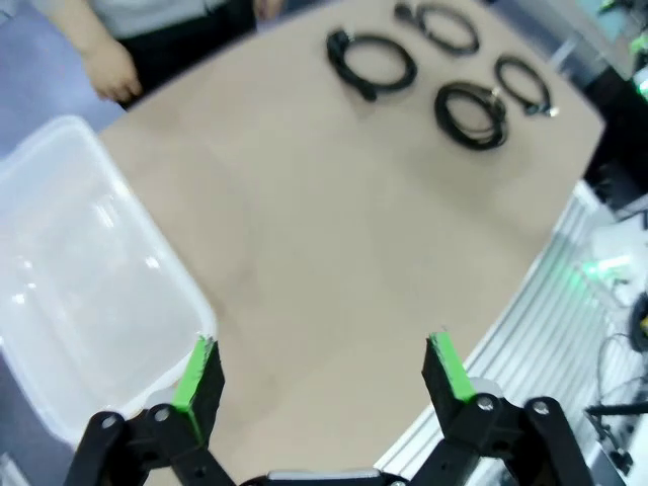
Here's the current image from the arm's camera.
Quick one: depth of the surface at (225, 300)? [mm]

It's about 426 millimetres away.

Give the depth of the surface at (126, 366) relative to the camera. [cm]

That's 37.4 centimetres.

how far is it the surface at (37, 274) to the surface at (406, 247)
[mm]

roughly 498 millimetres

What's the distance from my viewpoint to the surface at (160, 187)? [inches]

17.8 inches.

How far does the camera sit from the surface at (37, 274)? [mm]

About 377 millimetres.

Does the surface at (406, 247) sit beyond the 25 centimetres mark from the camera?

yep

